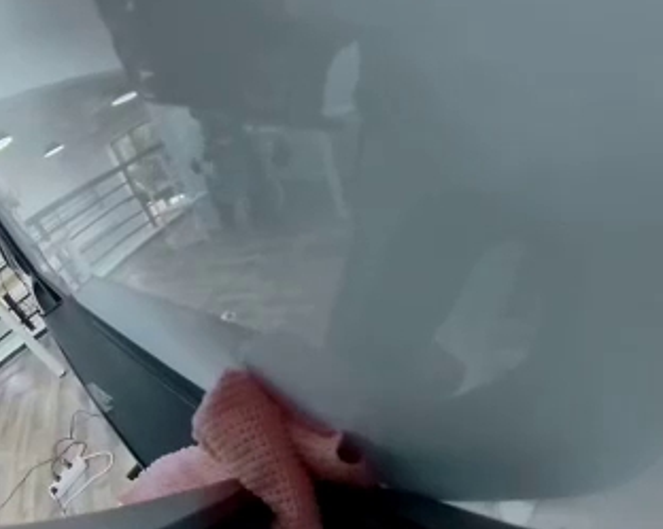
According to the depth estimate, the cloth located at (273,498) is 0.075 m from the camera.
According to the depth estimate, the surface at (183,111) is 0.068 m from the camera.
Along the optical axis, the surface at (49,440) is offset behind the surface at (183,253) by 1.119 m.
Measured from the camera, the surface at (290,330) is 0.084 m away.
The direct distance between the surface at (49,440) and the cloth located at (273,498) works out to 2.108 m.
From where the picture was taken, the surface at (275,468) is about 0.080 m away.
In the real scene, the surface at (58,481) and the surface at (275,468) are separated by 1.767 m, point to point.
